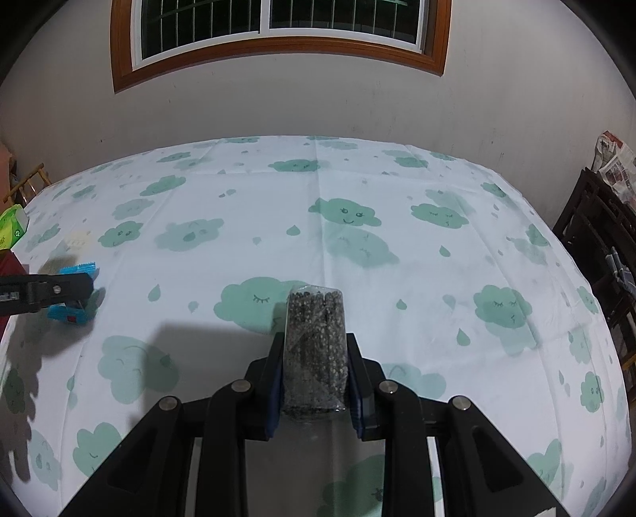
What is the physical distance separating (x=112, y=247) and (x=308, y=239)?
0.199m

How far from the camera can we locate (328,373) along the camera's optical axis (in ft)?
0.292

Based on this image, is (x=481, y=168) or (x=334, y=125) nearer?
(x=481, y=168)

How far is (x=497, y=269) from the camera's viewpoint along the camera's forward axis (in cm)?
18.5

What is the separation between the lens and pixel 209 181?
26.4 cm

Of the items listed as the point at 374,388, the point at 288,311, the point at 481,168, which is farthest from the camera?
the point at 481,168

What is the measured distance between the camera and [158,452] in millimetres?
42

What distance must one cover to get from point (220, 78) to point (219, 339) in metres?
1.095

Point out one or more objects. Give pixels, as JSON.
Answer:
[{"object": "clear-wrapped dark seed bar", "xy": [316, 350]}, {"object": "dark wooden shelf", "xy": [596, 239]}]

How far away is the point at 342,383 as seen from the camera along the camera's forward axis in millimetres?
86

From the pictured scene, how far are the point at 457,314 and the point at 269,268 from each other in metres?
0.140

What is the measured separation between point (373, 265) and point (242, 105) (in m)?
1.023

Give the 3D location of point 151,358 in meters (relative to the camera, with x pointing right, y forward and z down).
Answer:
(-0.100, 0.120, 0.052)

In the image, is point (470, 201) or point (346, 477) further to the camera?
point (470, 201)

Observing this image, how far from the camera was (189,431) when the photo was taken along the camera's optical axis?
0.202 feet

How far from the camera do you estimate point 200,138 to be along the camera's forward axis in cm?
91.3

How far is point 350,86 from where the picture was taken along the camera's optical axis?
0.777m

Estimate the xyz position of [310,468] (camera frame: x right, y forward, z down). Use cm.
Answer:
(-0.1, 9.0, 9.2)
